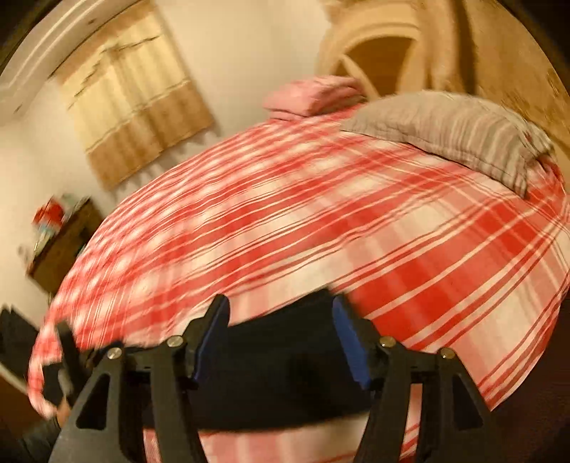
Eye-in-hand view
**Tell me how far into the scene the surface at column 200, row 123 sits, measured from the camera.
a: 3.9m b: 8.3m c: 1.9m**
c

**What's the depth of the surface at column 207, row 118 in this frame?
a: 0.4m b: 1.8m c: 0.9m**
b

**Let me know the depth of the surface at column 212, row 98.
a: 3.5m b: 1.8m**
b

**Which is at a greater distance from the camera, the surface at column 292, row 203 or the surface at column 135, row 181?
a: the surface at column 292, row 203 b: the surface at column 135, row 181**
b

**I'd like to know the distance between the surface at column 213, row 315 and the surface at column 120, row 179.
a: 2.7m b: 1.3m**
a

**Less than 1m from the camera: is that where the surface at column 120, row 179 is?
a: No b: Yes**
a

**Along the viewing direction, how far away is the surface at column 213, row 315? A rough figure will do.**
0.1m.

